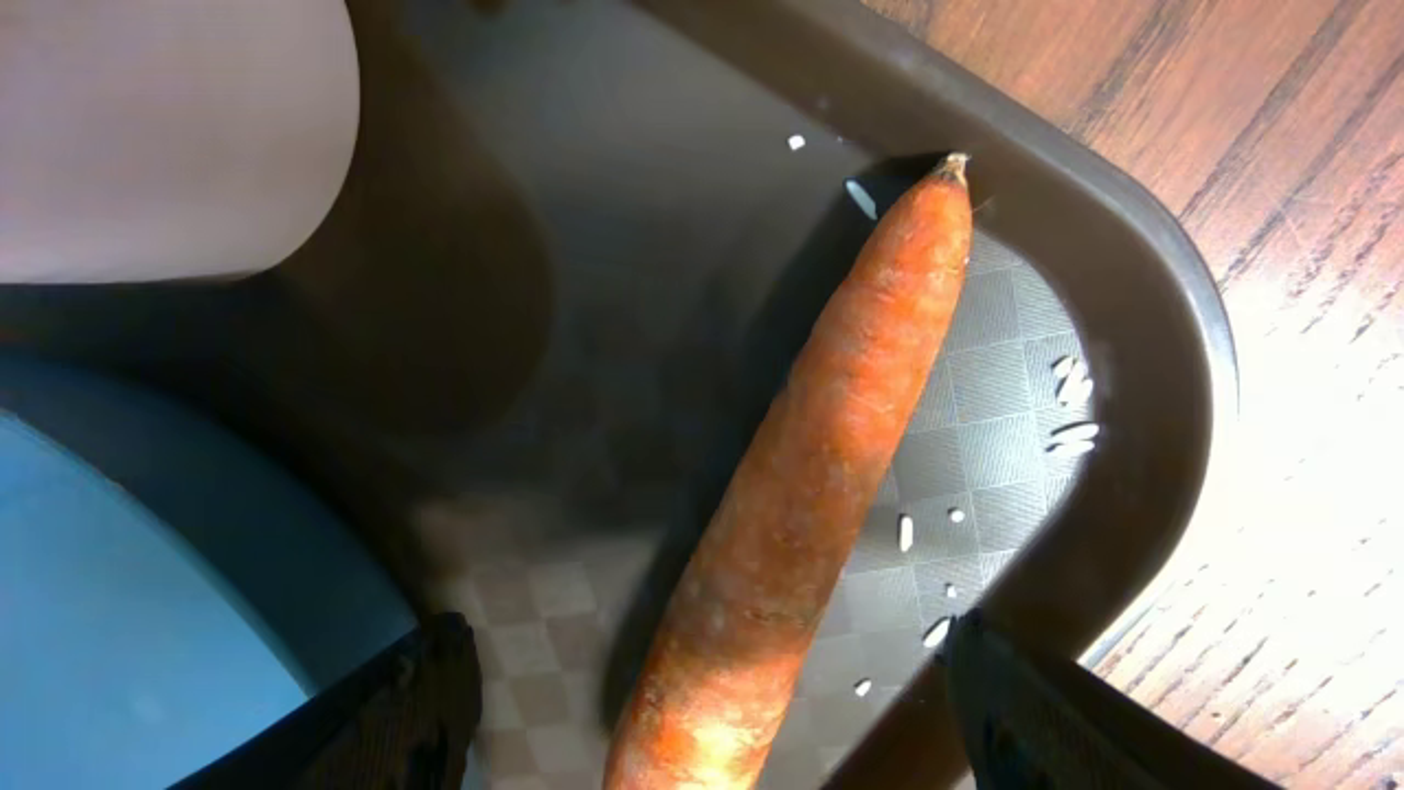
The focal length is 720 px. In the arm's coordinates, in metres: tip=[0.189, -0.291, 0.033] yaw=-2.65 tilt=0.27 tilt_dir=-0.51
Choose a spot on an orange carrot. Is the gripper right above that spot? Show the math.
Orange carrot: at (733, 637)
Spot straight below the gripper: (717, 585)
Offset right in the image ~ 0.003 m
Offset up in the image ~ -0.007 m
Image right, in the arm's axes = (cos(yaw), sin(yaw)) = (cos(-2.65), sin(-2.65)) = (-0.882, -0.472)
Image up, in the arm's axes = (-sin(yaw), cos(yaw)) = (0.472, -0.882)
Move = offset right * image right + offset up * image up = 0.003 * (-0.882, -0.472) + (-0.007) * (0.472, -0.882) = (-0.006, 0.005) m
New position = tip + move = (0.189, -0.291) + (-0.006, 0.005) = (0.183, -0.286) m
Length of the move = sqrt((-0.006)**2 + 0.005**2) = 0.008 m
Lined up (within 0.02 m)? 0.008 < 0.02, so yes
